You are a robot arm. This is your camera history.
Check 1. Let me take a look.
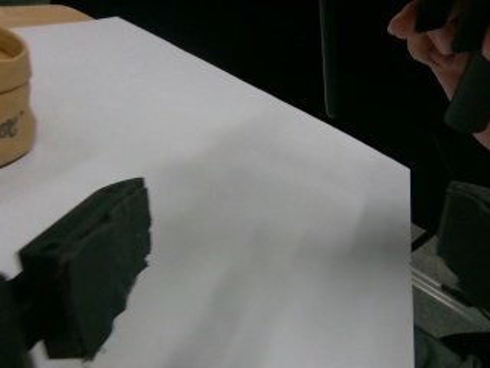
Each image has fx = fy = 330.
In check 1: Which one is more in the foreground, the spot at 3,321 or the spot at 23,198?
The spot at 3,321.
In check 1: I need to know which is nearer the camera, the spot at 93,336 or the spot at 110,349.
The spot at 93,336.
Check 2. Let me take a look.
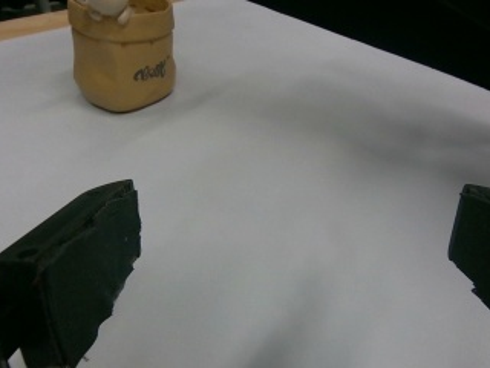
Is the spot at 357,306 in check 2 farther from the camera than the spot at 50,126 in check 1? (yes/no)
No.
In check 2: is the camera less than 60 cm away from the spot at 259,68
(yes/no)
Yes.
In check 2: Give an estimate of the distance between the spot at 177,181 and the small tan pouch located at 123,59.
10.5 cm.
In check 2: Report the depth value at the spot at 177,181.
23.8 cm.
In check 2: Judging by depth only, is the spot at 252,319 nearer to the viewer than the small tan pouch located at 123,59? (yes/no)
Yes.
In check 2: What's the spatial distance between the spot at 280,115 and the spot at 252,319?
20.2 cm.
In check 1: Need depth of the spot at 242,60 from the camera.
70.5 cm.
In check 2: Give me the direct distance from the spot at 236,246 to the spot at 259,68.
25.2 cm.
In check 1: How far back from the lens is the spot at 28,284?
6.2 cm.
